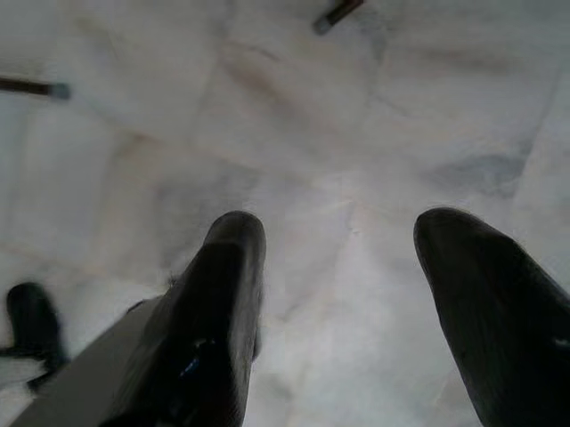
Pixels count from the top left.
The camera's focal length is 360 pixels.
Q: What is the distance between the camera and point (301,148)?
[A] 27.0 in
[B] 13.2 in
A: A
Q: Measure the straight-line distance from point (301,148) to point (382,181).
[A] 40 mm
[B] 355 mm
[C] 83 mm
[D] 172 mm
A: D
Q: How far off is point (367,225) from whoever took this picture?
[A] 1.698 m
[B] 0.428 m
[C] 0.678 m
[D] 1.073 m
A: C
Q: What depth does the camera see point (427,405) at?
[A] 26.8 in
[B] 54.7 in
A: A
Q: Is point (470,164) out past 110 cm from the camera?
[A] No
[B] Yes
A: A
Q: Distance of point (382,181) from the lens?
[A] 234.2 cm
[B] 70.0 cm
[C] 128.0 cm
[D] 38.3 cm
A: B
